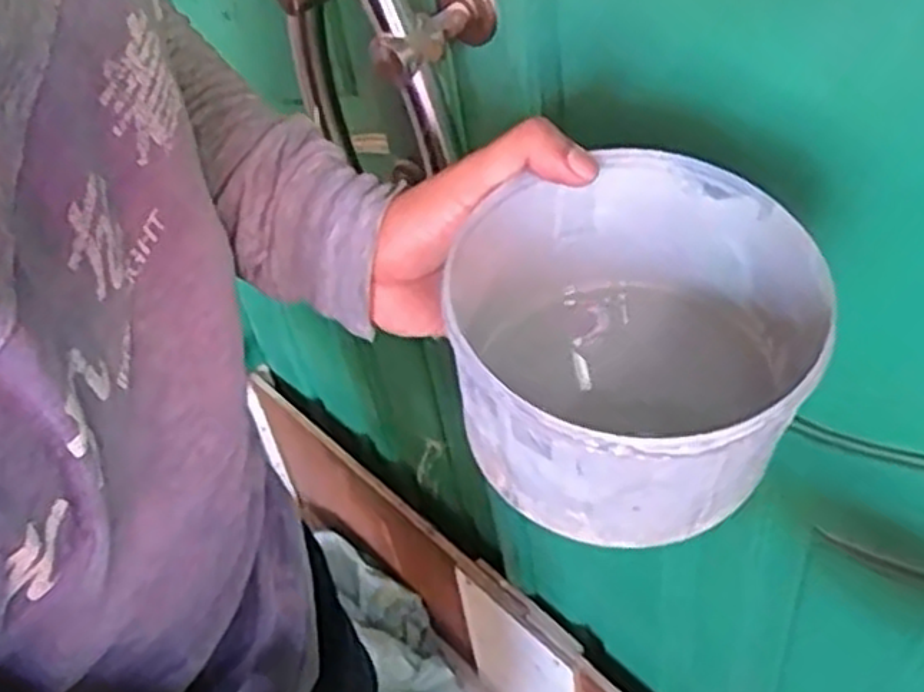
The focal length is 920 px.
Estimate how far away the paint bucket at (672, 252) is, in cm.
36.7
